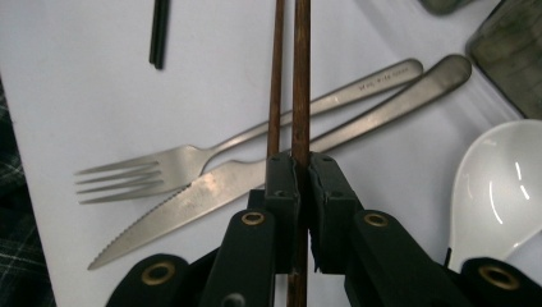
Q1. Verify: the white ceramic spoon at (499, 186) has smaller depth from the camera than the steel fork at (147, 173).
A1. Yes

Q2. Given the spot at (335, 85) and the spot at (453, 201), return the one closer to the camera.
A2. The spot at (453, 201)

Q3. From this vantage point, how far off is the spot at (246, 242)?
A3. Approximately 60 mm

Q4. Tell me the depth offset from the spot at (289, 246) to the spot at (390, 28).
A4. Approximately 90 mm

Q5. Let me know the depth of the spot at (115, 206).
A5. Approximately 158 mm

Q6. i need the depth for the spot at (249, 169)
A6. Approximately 150 mm

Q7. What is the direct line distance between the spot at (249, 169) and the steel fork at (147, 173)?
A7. Approximately 60 mm

